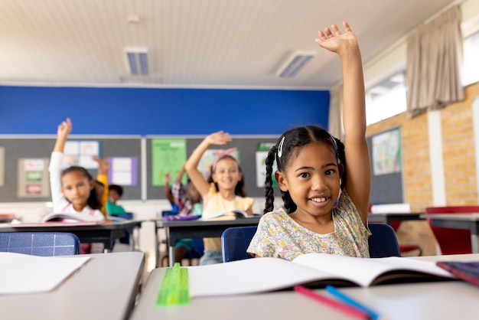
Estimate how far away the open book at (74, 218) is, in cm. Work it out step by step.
Edge pixels: (42, 220), (101, 220)
Real size ≈ 29.9 cm
Size in pixels = 101 − 42 = 59 px
Focal length ≈ 460 px
Depth = focal length × real size ÷ size in pixels = 460 × 29.9 ÷ 59 = 233.1 cm
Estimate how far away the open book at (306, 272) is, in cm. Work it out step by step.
Edge pixels: (189, 279), (435, 264)
Real size ≈ 31.8 cm
Size in pixels = √((435 − 189)² + (279 − 264)²) = 246 px
Depth = focal length × real size ÷ size in pixels = 460 × 31.8 ÷ 246 = 59.5 cm
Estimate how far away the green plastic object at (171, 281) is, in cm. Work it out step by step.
Edge pixels: (175, 263), (175, 305)
Real size ≈ 5.1 cm
Size in pixels = 305 − 263 = 42 px
Depth = focal length × real size ÷ size in pixels = 460 × 5.1 ÷ 42 = 55.9 cm
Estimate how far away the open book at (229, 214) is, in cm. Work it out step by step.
Edge pixels: (202, 218), (251, 214)
Real size ≈ 25.7 cm
Size in pixels = √((251 − 202)² + (218 − 214)²) = 49 px
Depth = focal length × real size ÷ size in pixels = 460 × 25.7 ÷ 49 = 241.3 cm
